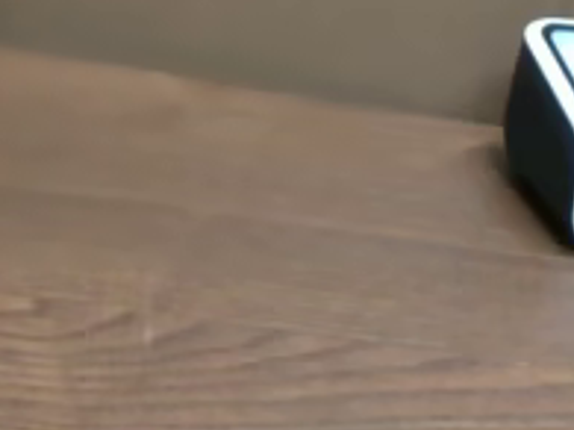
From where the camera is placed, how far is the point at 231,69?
2.060 ft

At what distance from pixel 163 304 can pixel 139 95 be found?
20.9 cm

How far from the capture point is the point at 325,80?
627 millimetres

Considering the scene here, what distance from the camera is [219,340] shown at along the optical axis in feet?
1.28

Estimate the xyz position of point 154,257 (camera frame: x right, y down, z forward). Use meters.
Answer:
(-0.058, 0.019, 0.436)

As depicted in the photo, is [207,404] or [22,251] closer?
[207,404]

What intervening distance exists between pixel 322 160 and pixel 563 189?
0.14 metres

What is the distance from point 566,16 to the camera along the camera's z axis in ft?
1.94

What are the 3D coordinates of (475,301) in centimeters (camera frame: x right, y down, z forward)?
(8.8, 4.0, 43.8)

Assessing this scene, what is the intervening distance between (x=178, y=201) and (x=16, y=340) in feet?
0.42

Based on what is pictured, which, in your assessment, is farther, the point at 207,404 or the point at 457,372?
the point at 457,372

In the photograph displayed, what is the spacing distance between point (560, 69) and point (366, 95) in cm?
15.7

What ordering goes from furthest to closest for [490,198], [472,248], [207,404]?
1. [490,198]
2. [472,248]
3. [207,404]

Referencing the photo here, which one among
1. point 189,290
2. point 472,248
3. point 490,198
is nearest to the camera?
point 189,290

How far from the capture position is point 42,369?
362 mm

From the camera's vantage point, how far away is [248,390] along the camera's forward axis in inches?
14.42

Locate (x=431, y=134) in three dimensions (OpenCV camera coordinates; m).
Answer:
(0.091, -0.050, 0.594)

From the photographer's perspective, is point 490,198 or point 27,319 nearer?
point 27,319

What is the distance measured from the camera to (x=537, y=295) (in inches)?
17.73

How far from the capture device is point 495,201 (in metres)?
0.53

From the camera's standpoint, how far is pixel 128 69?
0.61 metres

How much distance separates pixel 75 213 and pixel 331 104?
0.21 metres
